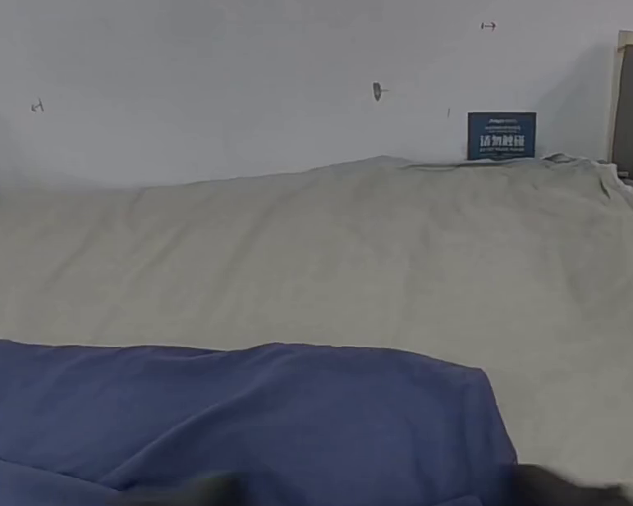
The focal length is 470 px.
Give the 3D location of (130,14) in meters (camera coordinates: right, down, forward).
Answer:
(-0.496, -0.611, 1.058)

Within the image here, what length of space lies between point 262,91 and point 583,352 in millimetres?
950

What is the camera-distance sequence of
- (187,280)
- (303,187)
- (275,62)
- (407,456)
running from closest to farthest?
(407,456) < (187,280) < (303,187) < (275,62)

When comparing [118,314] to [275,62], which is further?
[275,62]

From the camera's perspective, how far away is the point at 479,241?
2.204ft

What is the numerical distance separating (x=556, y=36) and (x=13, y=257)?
1320mm

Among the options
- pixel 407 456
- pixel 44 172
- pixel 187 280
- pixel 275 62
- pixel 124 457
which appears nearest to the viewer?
pixel 407 456

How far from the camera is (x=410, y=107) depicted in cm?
109.1

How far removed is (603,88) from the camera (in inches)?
38.88

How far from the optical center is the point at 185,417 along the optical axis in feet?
1.395

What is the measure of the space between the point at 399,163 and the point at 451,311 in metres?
0.621

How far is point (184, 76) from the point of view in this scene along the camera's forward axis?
1120mm

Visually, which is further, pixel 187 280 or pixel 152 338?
pixel 187 280

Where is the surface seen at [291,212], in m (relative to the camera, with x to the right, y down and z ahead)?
(-0.047, -0.075, 0.871)

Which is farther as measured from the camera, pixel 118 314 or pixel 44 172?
pixel 44 172

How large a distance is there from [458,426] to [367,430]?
0.079 metres

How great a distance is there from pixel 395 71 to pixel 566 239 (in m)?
0.621

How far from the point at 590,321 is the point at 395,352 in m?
0.235

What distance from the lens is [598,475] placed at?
0.306 m

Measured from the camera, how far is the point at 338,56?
105.8cm

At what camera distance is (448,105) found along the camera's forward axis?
1077mm

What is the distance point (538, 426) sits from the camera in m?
0.366

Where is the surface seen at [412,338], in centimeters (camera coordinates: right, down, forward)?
(10.5, 9.4, 49.9)
